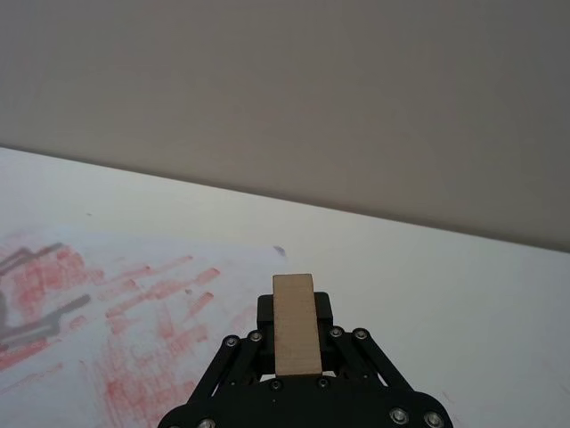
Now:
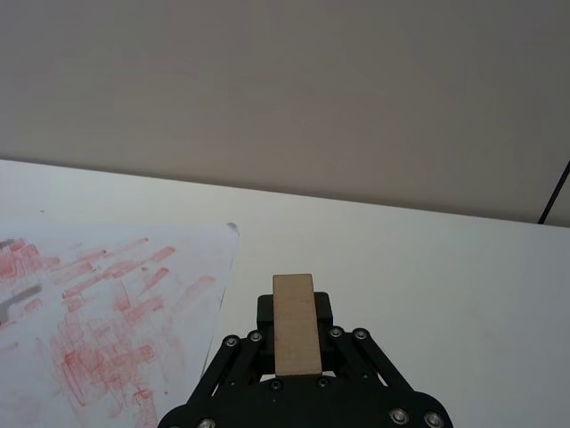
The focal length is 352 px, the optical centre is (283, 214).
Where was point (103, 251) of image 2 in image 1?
[147, 268]
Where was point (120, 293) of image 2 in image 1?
[164, 318]
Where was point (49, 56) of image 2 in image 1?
[103, 60]
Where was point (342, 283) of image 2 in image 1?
[398, 328]
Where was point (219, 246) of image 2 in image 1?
[266, 272]
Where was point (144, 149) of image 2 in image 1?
[190, 157]
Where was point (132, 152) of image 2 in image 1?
[177, 160]
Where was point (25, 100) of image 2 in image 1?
[76, 101]
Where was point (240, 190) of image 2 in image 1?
[287, 209]
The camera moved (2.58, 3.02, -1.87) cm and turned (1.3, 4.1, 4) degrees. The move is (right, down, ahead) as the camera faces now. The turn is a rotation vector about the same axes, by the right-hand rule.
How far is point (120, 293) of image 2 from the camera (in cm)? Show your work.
Match in image 1: (164, 318)
Lens distortion: small
With the camera's turn undone = (164, 318) rotated by (-1.3, -4.1, -4) degrees = (142, 339)
Disparity in y = 339 - 293 = 46 px
Pixels from centre = 339 - 214 = 125 px
Depth = (focal length * move down - pixels from centre * move ahead) / disparity = (352 * 3.02 - 125 * (-1.87)) / 46 = (1063.04 - (-233.75)) / 46 = 1296.79 / 46 = 28.2 cm
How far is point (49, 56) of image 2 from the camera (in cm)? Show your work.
Match in image 1: (103, 60)
Lens distortion: small
With the camera's turn undone = (103, 60) rotated by (-1.3, -4.1, -4) degrees = (61, 77)
Disparity in y = 77 - 56 = 21 px
Pixels from centre = 77 - 214 = -137 px
Depth = (focal length * move down - pixels from centre * move ahead) / disparity = (352 * 3.02 - (-137) * (-1.87)) / 21 = (1063.04 - 256.19) / 21 = 806.85 / 21 = 38.4 cm
